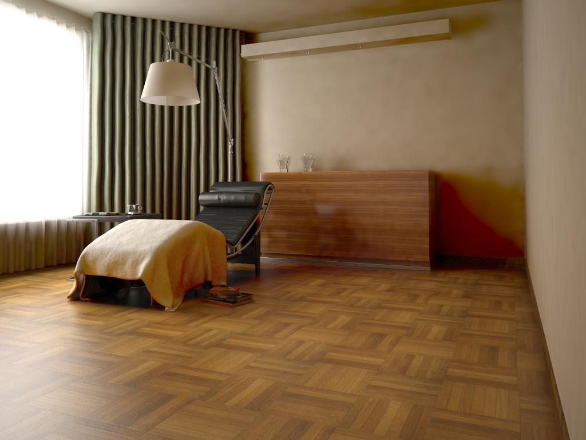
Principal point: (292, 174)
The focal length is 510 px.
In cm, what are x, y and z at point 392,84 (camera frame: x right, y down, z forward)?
(100, -90, 509)

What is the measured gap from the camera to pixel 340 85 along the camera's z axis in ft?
17.4

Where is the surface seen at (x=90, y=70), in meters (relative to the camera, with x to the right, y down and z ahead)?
(-2.02, -1.03, 5.04)

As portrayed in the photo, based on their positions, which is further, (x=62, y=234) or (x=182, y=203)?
(x=182, y=203)

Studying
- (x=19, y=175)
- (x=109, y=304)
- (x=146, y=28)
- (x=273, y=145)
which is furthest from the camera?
(x=273, y=145)

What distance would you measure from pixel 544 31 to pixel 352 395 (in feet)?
5.14

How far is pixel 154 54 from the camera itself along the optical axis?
17.1ft

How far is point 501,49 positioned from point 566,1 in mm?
3745

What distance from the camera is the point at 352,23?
527cm

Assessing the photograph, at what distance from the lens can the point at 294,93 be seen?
5507 mm

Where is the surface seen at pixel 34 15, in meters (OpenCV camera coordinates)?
(-2.28, -1.40, 4.46)

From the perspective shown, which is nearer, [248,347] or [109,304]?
[248,347]

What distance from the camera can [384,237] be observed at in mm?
4635

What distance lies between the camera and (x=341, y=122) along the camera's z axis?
208 inches

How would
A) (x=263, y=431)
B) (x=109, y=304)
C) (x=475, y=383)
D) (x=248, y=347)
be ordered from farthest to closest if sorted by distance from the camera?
1. (x=109, y=304)
2. (x=248, y=347)
3. (x=475, y=383)
4. (x=263, y=431)

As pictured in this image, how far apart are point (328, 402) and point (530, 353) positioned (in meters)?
1.07

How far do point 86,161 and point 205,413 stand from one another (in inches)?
152

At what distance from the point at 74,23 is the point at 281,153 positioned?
2449 millimetres

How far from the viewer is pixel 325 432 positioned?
1533mm

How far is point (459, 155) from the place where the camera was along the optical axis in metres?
4.81

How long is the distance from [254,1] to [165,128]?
1.58 meters

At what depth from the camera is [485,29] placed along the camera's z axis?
15.6 ft

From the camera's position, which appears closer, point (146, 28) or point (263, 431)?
point (263, 431)
